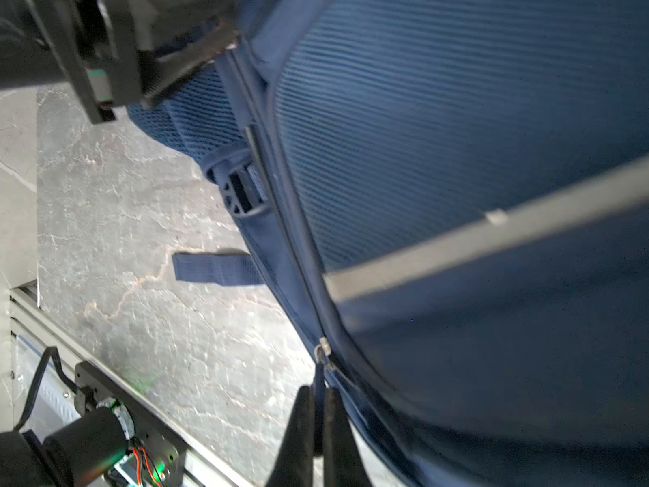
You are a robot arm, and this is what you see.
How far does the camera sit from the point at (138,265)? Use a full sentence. The camera sees the point at (138,265) at a depth of 28.8 cm.
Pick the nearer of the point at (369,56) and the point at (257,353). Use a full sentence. Between the point at (257,353) and the point at (369,56), the nearer to the camera turns out to be the point at (369,56).
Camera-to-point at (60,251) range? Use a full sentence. The distance from the camera to the point at (60,251) is 35.4 cm.
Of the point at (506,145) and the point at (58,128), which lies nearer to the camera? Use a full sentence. Comparing the point at (506,145) and the point at (58,128), the smaller distance from the camera belongs to the point at (506,145).
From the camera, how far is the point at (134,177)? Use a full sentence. The camera is separated from the point at (134,177) by 27.6 cm.
